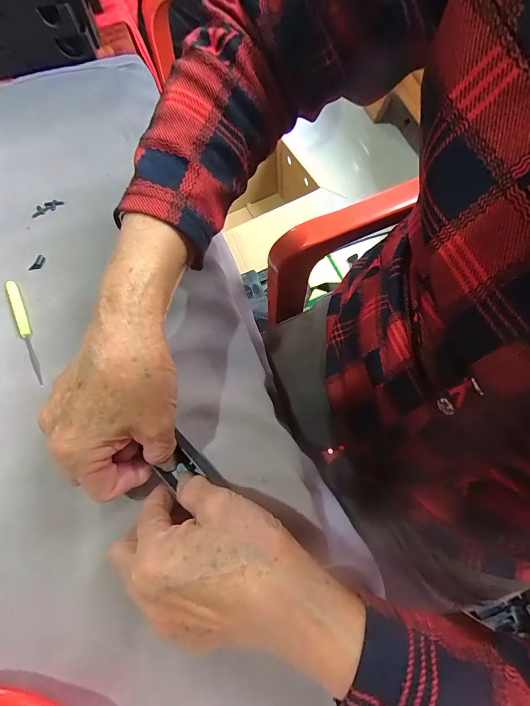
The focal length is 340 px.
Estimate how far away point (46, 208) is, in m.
0.364
